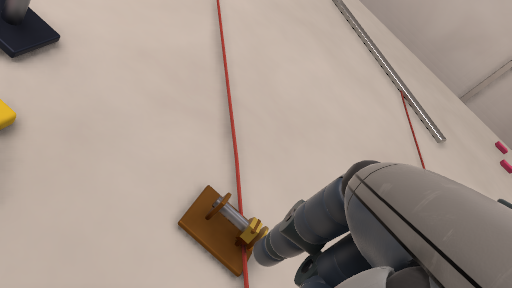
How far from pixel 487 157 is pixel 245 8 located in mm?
1069

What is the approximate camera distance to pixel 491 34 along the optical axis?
183.0 cm

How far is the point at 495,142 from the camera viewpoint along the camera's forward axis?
1761mm

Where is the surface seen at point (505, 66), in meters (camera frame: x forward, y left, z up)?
(1.858, -1.072, 0.333)

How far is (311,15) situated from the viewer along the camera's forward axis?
4.245ft

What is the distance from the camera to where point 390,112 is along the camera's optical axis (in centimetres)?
121.2

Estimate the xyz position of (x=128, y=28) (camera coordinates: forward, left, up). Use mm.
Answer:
(696, 205, 186)

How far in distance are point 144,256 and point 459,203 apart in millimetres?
428

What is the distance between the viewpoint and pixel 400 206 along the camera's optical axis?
0.095 meters

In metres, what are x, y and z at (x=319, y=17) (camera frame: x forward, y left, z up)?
(1.329, -0.195, 0.389)

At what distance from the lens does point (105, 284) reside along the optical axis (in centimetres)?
42.3

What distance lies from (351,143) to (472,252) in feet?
2.915

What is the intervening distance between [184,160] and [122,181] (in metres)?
0.105

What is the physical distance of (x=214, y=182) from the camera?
1.982 ft

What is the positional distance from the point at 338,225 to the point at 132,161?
43.3 centimetres

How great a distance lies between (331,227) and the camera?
145 millimetres

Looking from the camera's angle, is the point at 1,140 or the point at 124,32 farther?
the point at 124,32

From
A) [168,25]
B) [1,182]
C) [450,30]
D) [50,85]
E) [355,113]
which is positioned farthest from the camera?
[450,30]

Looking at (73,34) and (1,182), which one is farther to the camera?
(73,34)

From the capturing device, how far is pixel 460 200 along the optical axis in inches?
3.44

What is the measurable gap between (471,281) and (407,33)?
2047 mm

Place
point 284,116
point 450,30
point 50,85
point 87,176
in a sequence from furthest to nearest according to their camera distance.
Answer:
point 450,30 → point 284,116 → point 50,85 → point 87,176

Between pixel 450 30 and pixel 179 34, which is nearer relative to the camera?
pixel 179 34
